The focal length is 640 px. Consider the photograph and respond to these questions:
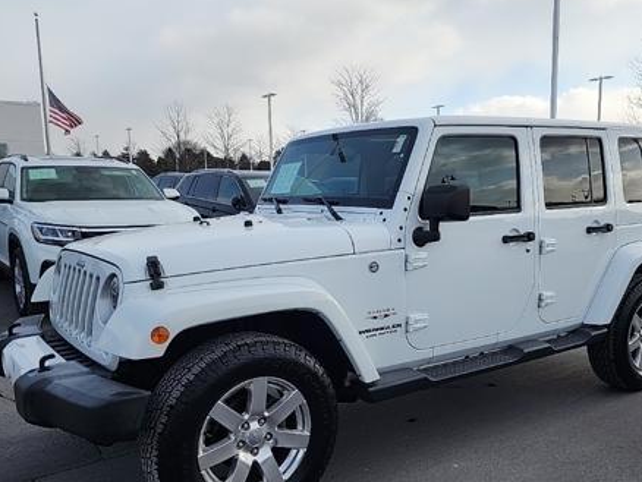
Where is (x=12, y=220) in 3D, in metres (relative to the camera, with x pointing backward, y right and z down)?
(-7.60, -3.48, -0.22)

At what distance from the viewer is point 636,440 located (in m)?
3.83

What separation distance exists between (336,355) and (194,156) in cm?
4825

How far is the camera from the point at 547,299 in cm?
412

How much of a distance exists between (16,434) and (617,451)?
12.3 ft

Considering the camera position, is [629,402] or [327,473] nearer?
[327,473]

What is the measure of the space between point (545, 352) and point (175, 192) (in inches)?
237

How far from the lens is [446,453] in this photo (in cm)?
374

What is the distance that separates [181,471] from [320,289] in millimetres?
1011

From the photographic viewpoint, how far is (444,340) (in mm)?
3645

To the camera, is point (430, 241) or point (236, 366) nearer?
point (236, 366)

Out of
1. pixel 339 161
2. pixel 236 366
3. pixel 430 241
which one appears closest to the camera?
pixel 236 366

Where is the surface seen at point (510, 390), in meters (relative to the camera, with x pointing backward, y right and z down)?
(-4.84, 1.47, 1.16)

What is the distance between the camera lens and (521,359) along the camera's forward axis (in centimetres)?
388

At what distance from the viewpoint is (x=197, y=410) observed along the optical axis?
2733 millimetres

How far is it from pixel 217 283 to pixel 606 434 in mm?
2704

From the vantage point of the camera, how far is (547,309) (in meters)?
4.15

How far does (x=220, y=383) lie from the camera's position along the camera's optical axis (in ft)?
9.12

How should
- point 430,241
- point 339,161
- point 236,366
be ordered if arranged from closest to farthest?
1. point 236,366
2. point 430,241
3. point 339,161

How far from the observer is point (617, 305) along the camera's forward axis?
4.41 m

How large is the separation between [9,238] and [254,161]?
40611mm

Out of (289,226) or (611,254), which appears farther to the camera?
(611,254)

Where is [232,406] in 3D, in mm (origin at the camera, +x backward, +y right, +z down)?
(-3010, -411, 774)
